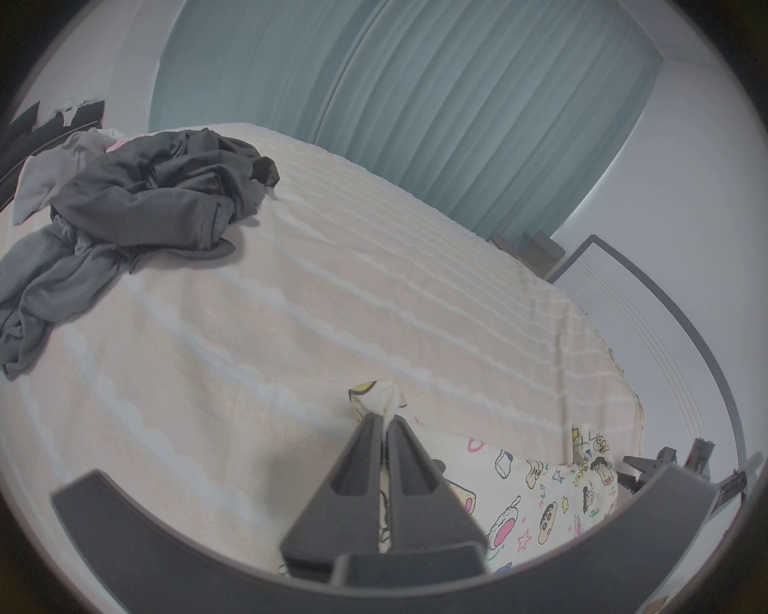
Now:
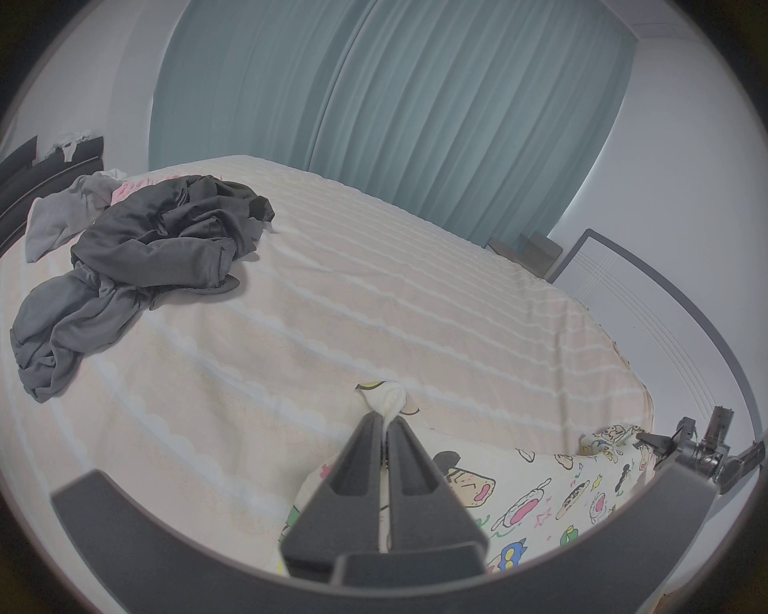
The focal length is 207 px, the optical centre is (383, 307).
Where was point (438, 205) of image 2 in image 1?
[445, 194]
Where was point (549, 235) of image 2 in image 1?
[552, 236]
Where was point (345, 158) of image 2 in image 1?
[353, 136]
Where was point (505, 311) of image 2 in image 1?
[509, 306]
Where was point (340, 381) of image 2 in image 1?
[348, 369]
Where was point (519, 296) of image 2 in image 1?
[522, 293]
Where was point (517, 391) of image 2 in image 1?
[523, 389]
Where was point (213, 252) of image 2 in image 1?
[207, 207]
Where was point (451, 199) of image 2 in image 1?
[458, 189]
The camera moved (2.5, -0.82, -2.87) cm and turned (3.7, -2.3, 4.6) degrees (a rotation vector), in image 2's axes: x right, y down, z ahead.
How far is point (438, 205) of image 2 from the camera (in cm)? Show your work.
Same point in image 1: (445, 194)
Lens distortion: too large to triangulate
Depth ≈ 122.6 cm
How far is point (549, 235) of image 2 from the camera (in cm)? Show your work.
Same point in image 1: (552, 236)
Lens distortion: too large to triangulate
Depth ≈ 119.1 cm
